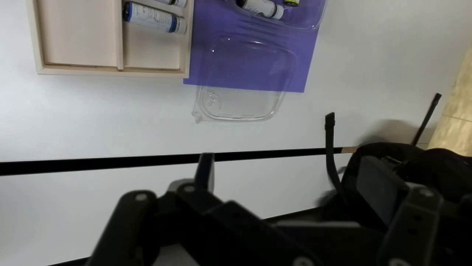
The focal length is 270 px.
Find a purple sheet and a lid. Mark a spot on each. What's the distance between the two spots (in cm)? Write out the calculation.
Purple sheet: at (245, 70), depth: about 46.6 cm
Lid: at (261, 74), depth: about 48.6 cm
Offset across the image: about 3.0 cm
Depth offset = 48.6 - 46.6 = 2.0 cm
Total distance = sqrt(offset across the image^2 + depth offset^2) = sqrt(3.0^2 + 2.0^2) = 3.6 cm
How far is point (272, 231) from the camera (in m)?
0.084
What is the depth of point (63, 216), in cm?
39.3
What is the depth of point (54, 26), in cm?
31.2
